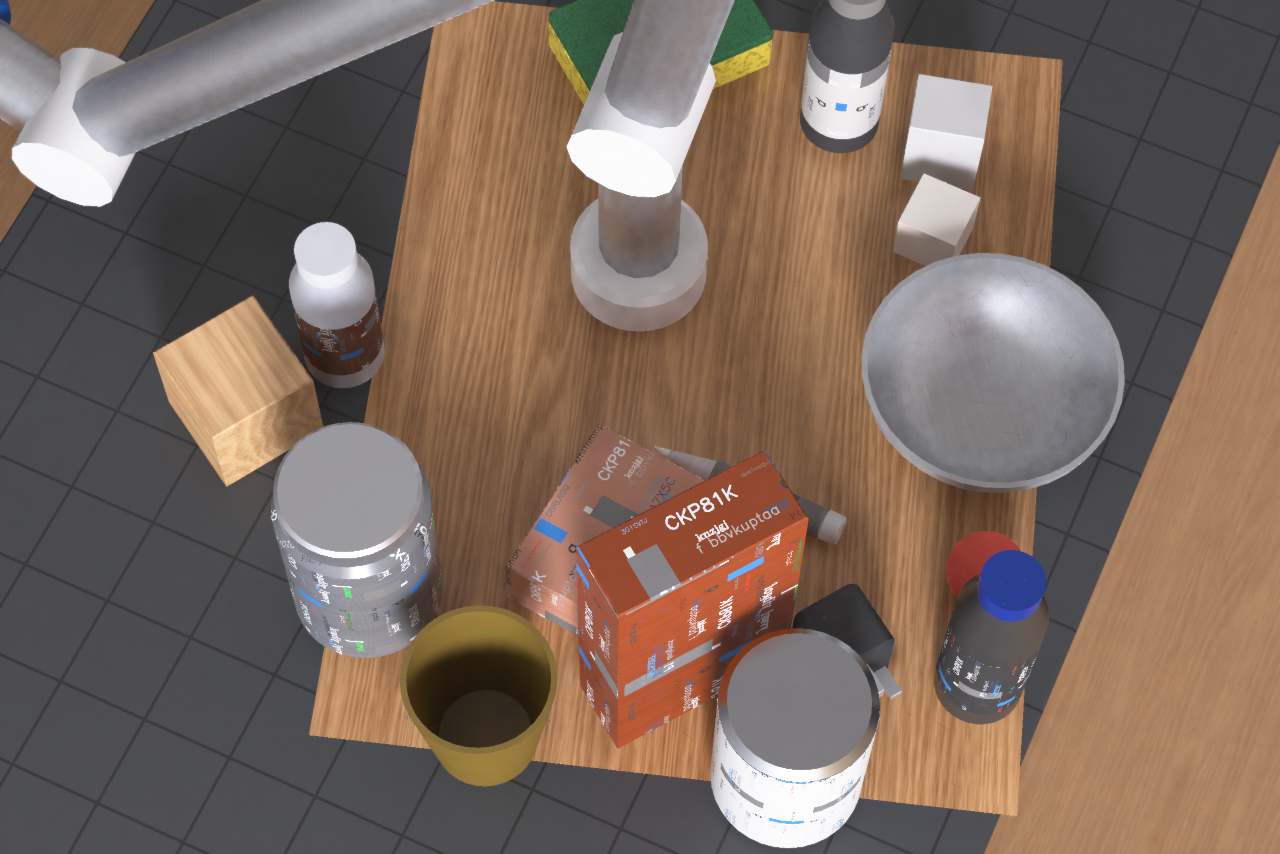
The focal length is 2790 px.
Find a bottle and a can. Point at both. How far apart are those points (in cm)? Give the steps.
Bottle: at (993, 639), depth ≈ 128.8 cm
Can: at (793, 737), depth ≈ 126.0 cm
Gap across the image ≈ 10.3 cm
Depth gap = 128.8 - 126.0 = 2.8 cm
Total distance = √(gap across the image² + depth gap²) = √(10.3² + 2.8²) = 10.7 cm
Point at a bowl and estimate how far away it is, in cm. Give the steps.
Pixel: (992, 372)
Opposite edges: (862, 373), (1123, 373)
Span in the image = 1123 - 862 = 261 px
True span ≈ 13.2 cm
Distance = focal length × true span / span in the image = 2790 × 13.2 / 261 = 141.1 cm
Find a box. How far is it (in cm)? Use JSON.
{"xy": [685, 594], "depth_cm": 123.3}
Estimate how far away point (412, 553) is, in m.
1.301
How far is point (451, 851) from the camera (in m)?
1.349
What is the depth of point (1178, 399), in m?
2.512
